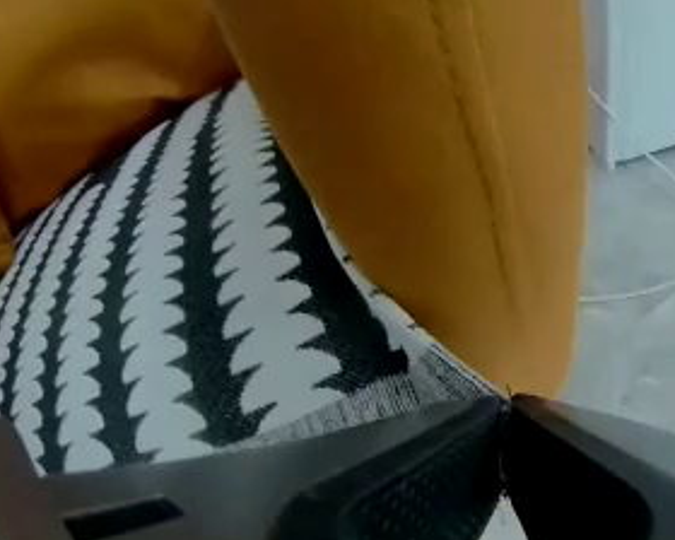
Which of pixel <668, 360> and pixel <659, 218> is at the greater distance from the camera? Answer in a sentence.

Depth comparison of pixel <668, 360> and pixel <659, 218>: the farther is pixel <659, 218>.

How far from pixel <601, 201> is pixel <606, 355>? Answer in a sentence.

The Euclidean distance from pixel <606, 355> to pixel <601, 201> measures 13.2 inches.

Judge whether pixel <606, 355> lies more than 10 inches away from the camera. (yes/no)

Yes.

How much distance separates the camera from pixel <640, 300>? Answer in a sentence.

Along the camera's viewing axis, pixel <640, 300> is 18.2 inches out.

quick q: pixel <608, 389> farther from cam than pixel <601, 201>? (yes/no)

No.

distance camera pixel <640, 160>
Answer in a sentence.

The estimated depth of pixel <640, 160> from the camera is 23.1 inches.

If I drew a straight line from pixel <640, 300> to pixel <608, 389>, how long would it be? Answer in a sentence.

The distance of pixel <640, 300> from pixel <608, 389> is about 6.6 inches.

